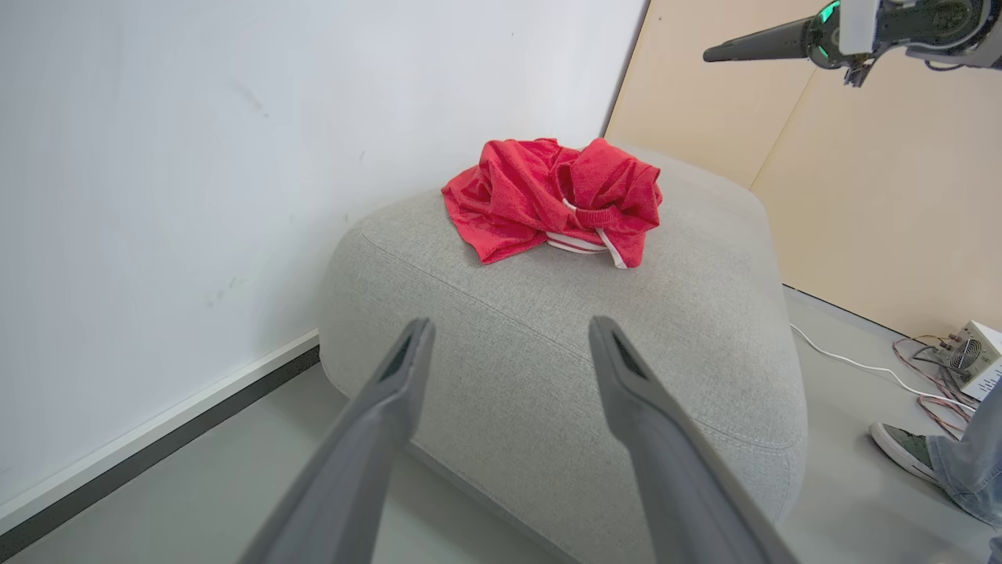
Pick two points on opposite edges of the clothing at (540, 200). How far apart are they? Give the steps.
Physical span ≈ 26.1 cm
Endpoints: (443, 197), (659, 205)
Apparent span = √((659 − 443)² + (205 − 197)²) = 216 px
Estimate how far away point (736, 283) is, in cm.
46.4
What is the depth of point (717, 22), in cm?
117.0
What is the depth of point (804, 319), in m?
1.26
